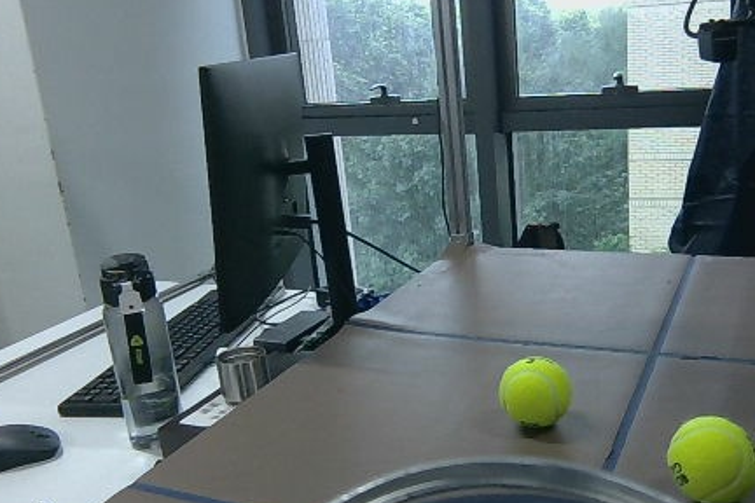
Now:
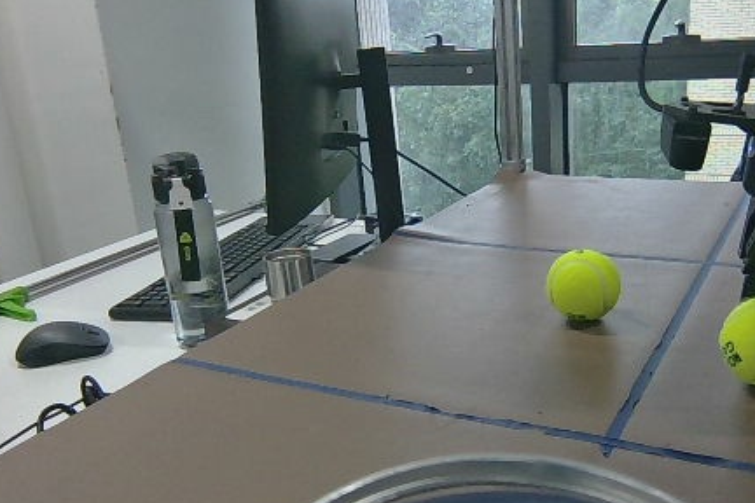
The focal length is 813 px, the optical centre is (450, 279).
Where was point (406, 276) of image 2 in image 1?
[362, 375]
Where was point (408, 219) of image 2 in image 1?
[360, 298]
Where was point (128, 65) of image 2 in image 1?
[70, 129]
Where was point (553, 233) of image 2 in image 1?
[503, 318]
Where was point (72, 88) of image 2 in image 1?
[12, 153]
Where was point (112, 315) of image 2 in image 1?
[62, 411]
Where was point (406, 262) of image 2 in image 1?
[361, 358]
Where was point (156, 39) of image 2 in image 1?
[98, 101]
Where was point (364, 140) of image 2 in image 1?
[314, 222]
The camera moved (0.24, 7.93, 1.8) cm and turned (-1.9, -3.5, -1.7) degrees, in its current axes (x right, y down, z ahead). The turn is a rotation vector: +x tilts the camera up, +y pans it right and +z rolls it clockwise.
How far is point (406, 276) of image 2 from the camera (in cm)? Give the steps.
Match in image 1: (362, 375)
Lens distortion: small
With the camera's turn undone = (362, 375) rotated by (1.9, 3.5, 1.7) degrees = (410, 345)
Shift in y = 345 − 276 = 69 px
Pixels from centre = 345 − 279 = 66 px
Depth = (focal length × move down − pixels from centre × move ahead) / shift = (813 × 7.93 − 66 × 1.8) / 69 = (6447.09 − 118.8) / 69 = 6328.29 / 69 = 91.7 cm
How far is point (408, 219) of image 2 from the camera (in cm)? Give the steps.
Match in image 1: (360, 298)
Lens distortion: small
With the camera's turn undone = (360, 298) rotated by (1.9, 3.5, 1.7) degrees = (410, 269)
Shift in y = 269 − 219 = 50 px
Pixels from centre = 269 − 279 = -10 px
Depth = (focal length × move down − pixels from centre × move ahead) / shift = (813 × 7.93 − (-10) × 1.8) / 50 = (6447.09 − (-18)) / 50 = 6465.09 / 50 = 129.3 cm
